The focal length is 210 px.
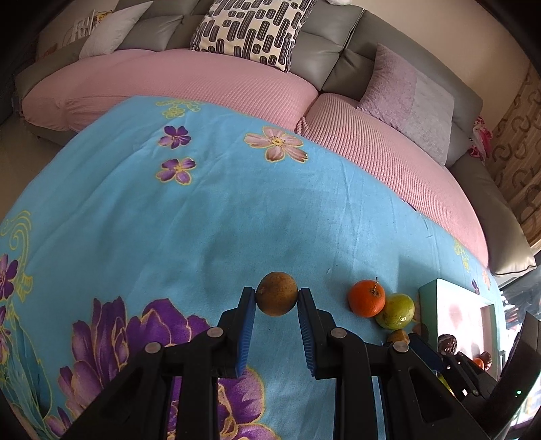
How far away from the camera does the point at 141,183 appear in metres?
0.17

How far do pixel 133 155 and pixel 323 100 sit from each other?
2.072 feet

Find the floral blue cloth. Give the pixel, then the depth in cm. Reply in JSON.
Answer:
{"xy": [168, 220], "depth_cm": 16.5}

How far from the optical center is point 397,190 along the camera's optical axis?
0.36 m

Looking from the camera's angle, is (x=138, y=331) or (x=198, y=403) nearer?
(x=198, y=403)

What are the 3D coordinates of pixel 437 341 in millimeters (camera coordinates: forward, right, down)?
(155, 180, 113)

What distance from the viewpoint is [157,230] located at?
157mm

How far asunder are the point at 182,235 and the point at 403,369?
0.567 ft

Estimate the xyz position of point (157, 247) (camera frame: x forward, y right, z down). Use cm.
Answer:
(15.0, -9.5, 0.7)

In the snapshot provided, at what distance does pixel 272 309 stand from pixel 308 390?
8.7 centimetres

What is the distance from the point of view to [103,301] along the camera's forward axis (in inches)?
4.35

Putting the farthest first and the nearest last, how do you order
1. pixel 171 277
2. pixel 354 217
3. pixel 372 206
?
pixel 372 206, pixel 354 217, pixel 171 277

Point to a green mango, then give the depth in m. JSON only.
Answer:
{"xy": [396, 311], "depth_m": 0.162}

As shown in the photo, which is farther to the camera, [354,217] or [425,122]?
[425,122]

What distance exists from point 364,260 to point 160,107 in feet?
1.18

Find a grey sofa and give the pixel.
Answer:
(338, 50)

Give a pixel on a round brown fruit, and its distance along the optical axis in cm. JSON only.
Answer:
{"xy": [276, 293], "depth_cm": 10.8}

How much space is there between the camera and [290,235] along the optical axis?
0.653 feet

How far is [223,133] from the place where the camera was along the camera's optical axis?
0.24 metres

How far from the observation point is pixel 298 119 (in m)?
0.42

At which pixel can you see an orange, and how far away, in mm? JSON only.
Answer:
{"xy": [366, 298], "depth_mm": 165}

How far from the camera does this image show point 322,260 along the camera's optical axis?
197 mm
